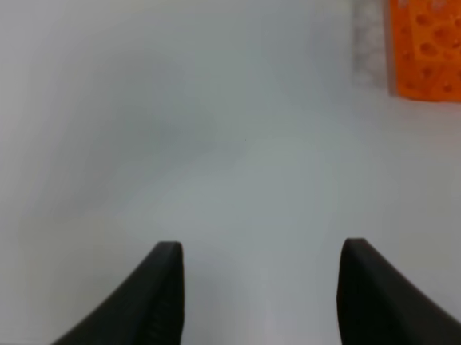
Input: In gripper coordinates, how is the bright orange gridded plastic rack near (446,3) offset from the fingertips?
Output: Right by 183 millimetres, up by 27 millimetres, forward by 375 millimetres
